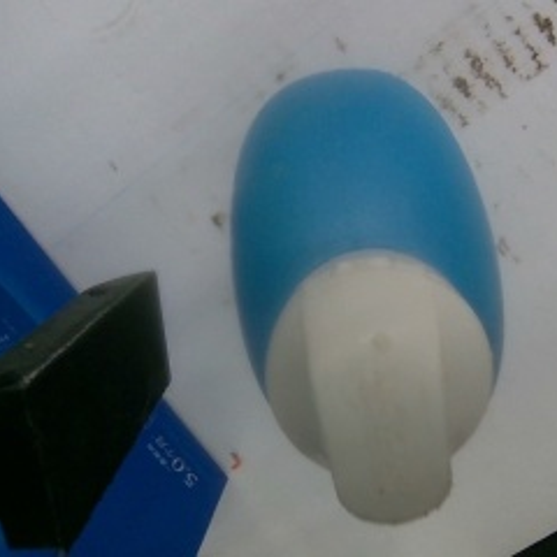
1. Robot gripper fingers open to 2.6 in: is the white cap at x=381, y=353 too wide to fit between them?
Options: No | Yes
No
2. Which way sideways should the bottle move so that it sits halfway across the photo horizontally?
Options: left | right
left
